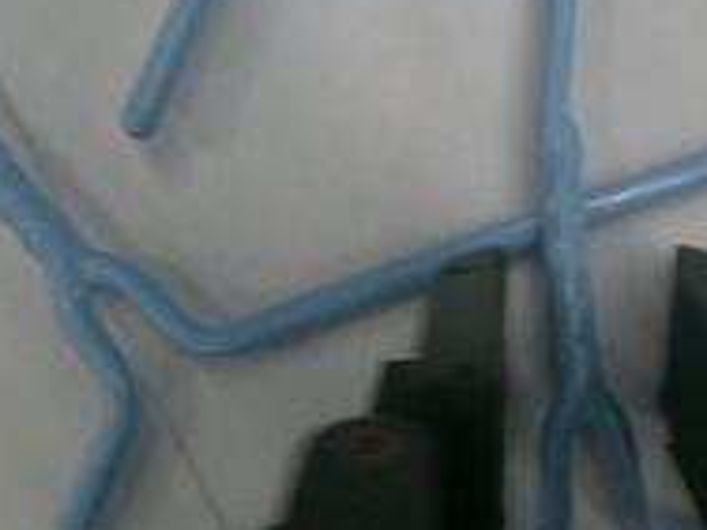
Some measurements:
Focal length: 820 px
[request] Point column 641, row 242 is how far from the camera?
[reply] around 4.2 in
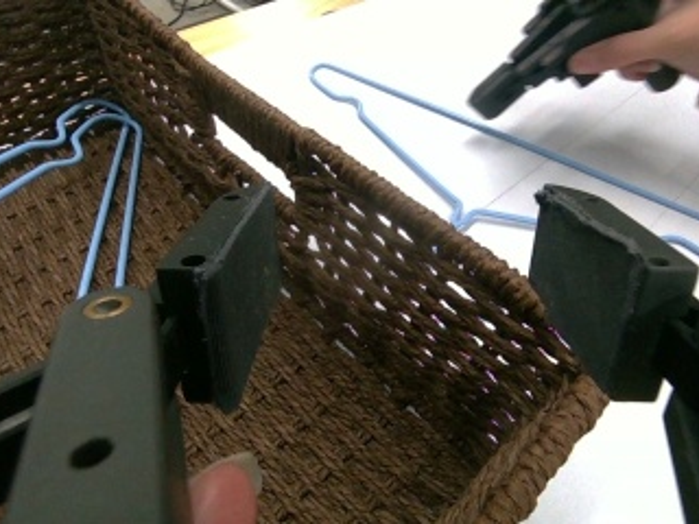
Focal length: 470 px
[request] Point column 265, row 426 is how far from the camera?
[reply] around 9.1 in
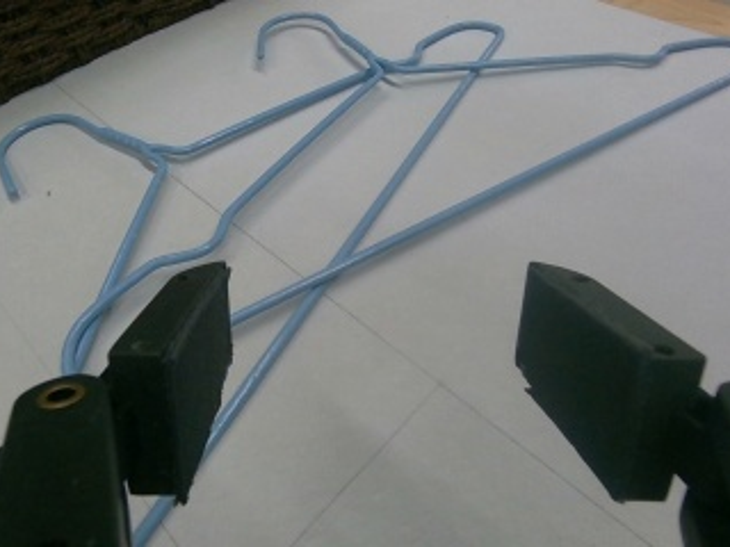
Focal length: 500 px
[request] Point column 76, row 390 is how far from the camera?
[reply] around 2.6 in
